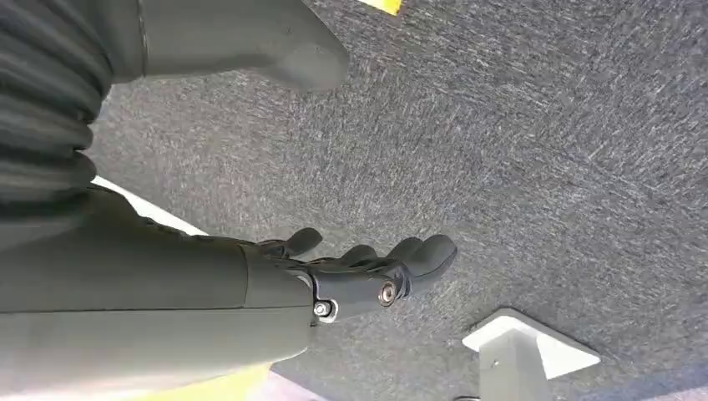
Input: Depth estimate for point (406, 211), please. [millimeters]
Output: Roughly 969 mm.
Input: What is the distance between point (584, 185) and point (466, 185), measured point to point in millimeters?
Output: Roughly 235 mm.
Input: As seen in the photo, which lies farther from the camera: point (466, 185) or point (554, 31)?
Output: Point (466, 185).
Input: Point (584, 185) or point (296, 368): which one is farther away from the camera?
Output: Point (296, 368).
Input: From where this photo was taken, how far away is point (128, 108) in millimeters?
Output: Roughly 1149 mm.
